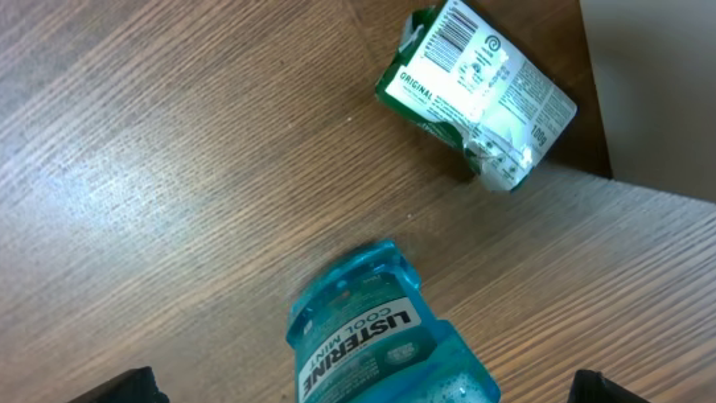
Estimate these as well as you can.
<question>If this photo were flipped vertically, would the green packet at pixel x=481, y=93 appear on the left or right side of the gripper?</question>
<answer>right</answer>
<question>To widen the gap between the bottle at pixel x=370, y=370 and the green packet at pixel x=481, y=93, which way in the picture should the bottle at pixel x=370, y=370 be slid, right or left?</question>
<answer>left</answer>
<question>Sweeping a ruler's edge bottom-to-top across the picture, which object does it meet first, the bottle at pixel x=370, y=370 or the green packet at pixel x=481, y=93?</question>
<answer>the bottle</answer>
